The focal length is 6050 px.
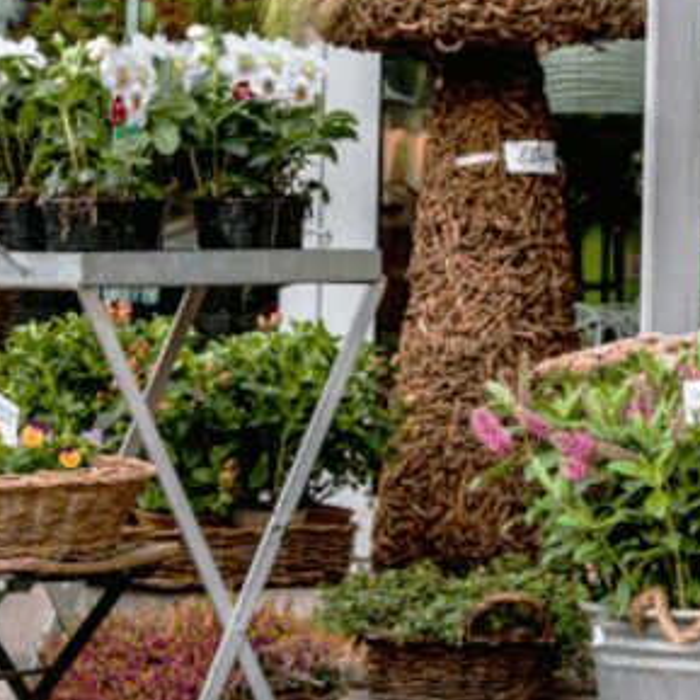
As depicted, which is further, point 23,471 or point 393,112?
point 393,112

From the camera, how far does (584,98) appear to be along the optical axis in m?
15.4

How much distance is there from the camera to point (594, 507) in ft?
36.3

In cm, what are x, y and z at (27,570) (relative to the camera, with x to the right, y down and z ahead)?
(-53, 36, 988)

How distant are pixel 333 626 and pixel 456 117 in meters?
2.12

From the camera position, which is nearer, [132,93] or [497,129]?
[132,93]

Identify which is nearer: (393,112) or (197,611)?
(197,611)

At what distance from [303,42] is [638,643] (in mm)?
4107

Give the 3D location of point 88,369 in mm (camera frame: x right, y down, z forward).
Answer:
(-571, 42, 13212)

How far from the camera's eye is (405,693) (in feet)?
40.4

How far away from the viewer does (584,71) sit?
50.4 feet

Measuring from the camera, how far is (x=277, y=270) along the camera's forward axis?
1110 cm

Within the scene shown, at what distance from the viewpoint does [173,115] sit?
11.2 metres

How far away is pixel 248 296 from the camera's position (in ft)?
53.1

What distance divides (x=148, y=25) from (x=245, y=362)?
297 cm

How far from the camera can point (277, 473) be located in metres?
12.9

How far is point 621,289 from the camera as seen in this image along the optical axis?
607 inches

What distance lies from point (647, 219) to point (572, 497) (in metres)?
3.06

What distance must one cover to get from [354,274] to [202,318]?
183 inches

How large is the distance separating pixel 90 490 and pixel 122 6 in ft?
21.0

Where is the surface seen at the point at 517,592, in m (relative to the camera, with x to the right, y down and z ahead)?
(0.34, 0.49, 12.20)
